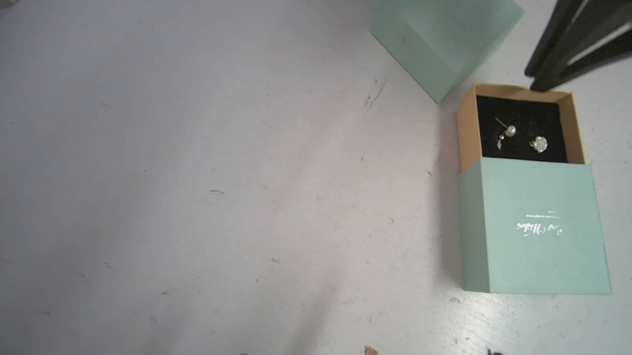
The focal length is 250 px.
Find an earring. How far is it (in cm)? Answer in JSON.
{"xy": [539, 143], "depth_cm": 20.0}
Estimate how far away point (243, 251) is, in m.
0.182
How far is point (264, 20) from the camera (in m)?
0.218
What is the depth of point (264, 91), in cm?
20.6
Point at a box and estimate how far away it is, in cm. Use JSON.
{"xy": [529, 214], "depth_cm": 16.9}
